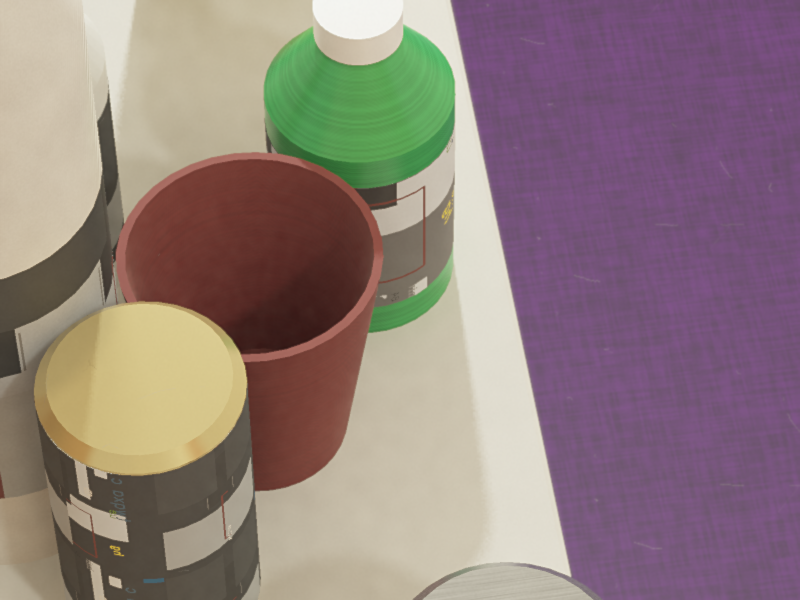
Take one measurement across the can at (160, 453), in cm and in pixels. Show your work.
True size ~ 6.5 cm
Opposite edges: (44, 461), (251, 447)
Apparent size = sqrt((251 - 44)**2 + (461 - 447)**2) = 207 px
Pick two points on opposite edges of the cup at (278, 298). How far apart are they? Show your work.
True size ~ 9.9 cm
Opposite edges: (187, 166), (351, 405)
Apparent size = sqrt((351 - 187)**2 + (405 - 166)**2) = 290 px
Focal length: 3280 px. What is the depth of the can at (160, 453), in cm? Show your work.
Distance from the camera = focal length * true size / apparent size = 3280 * 6.5 / 207 = 103.0 cm
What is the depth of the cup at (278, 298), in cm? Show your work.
Distance from the camera = focal length * true size / apparent size = 3280 * 9.9 / 290 = 112.0 cm
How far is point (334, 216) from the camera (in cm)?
110.7
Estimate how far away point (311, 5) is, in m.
1.273
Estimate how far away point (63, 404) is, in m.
1.007
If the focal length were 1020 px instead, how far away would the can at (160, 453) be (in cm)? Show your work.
Distance from the camera = focal length * true size / apparent size = 1020 * 6.5 / 207 = 32.0 cm
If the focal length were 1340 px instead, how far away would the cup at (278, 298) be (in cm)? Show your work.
Distance from the camera = focal length * true size / apparent size = 1340 * 9.9 / 290 = 45.7 cm
